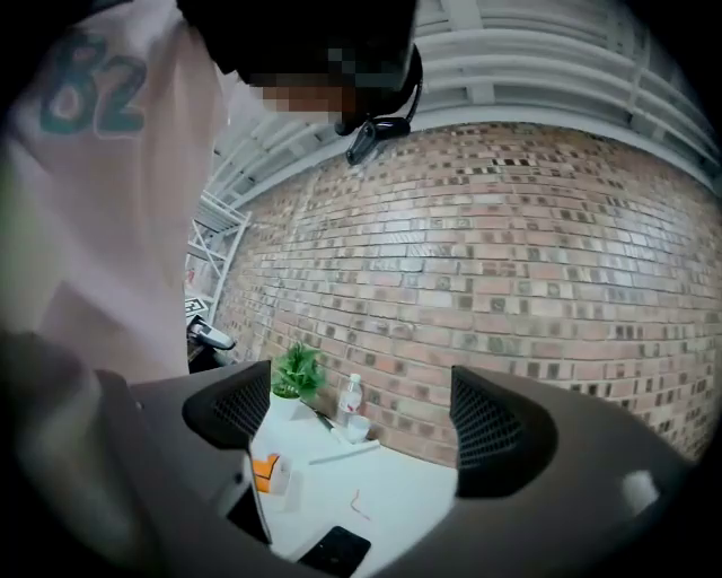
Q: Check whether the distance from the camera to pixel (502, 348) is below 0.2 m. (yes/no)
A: no
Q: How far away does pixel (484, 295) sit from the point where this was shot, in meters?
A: Maybe 0.453 m.
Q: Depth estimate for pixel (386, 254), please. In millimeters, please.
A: Approximately 659 mm.
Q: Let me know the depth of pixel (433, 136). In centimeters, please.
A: I'd say 72.7 cm.
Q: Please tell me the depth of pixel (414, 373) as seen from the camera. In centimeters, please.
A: Looks like 48.7 cm.
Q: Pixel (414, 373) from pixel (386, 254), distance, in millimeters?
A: Approximately 437 mm.
